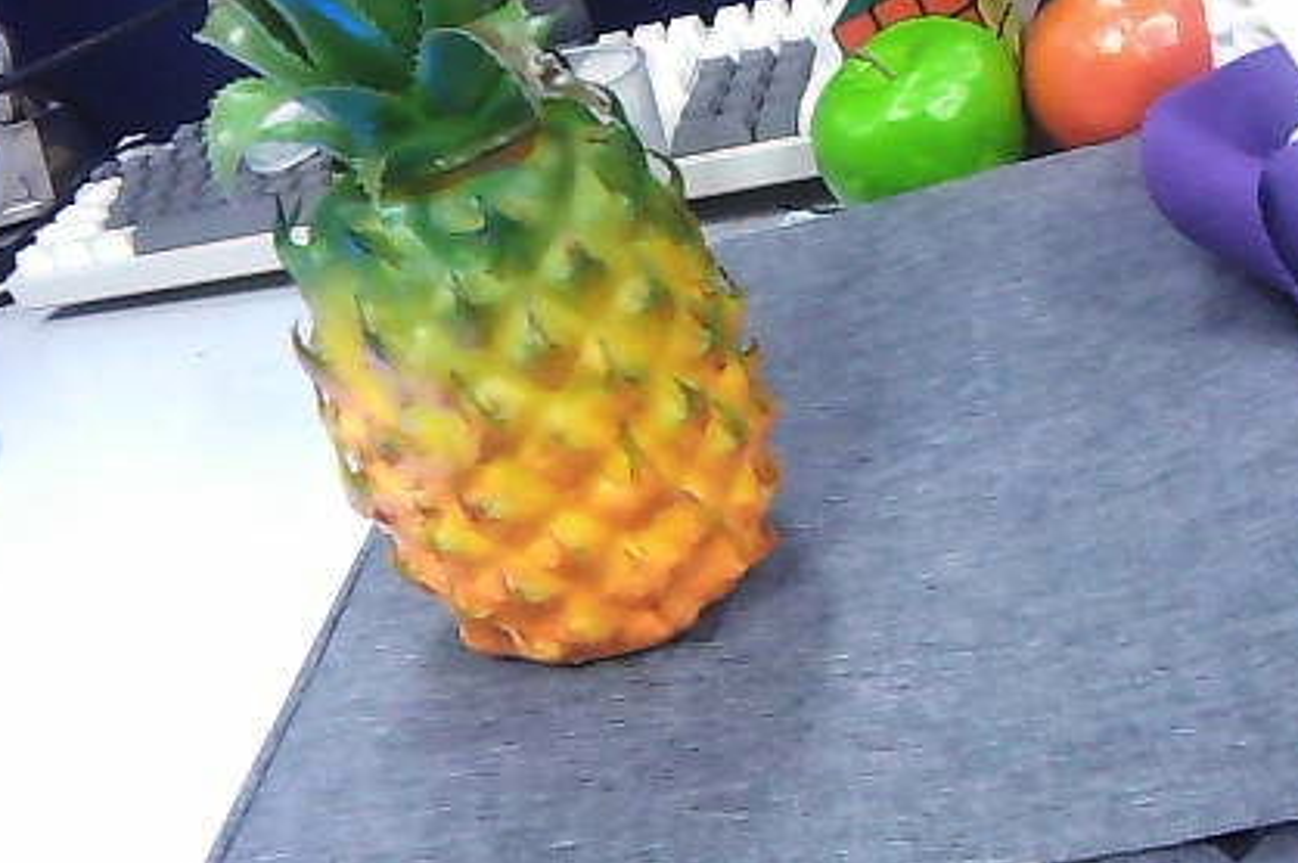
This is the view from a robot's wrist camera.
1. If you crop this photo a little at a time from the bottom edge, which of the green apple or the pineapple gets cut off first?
The pineapple
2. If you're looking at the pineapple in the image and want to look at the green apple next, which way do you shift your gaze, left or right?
Right
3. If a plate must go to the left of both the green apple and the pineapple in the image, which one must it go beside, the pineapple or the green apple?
The pineapple
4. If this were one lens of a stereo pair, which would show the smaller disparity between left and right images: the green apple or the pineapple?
The green apple
